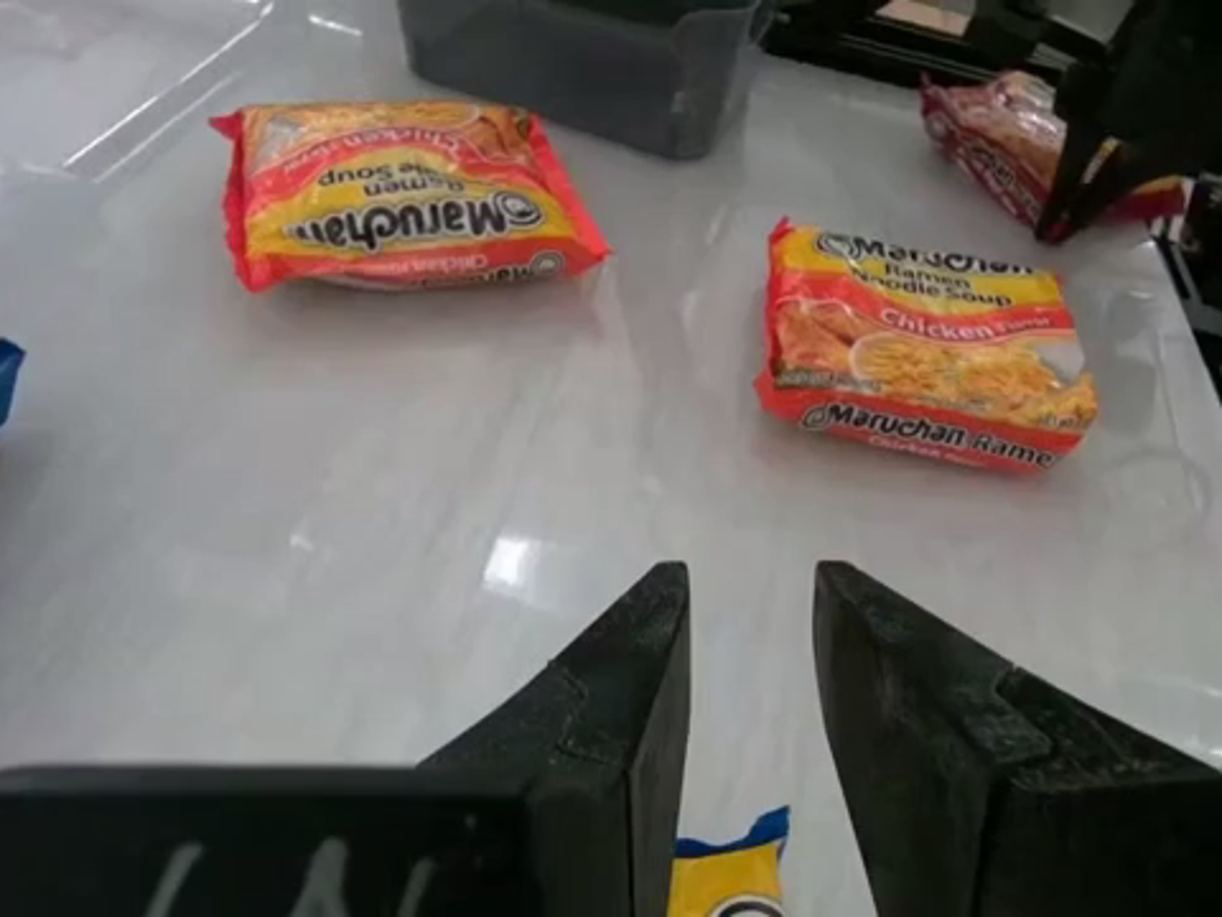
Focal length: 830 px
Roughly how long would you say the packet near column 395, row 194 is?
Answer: 13.8 centimetres
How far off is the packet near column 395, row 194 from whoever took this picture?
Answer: 31.1 centimetres
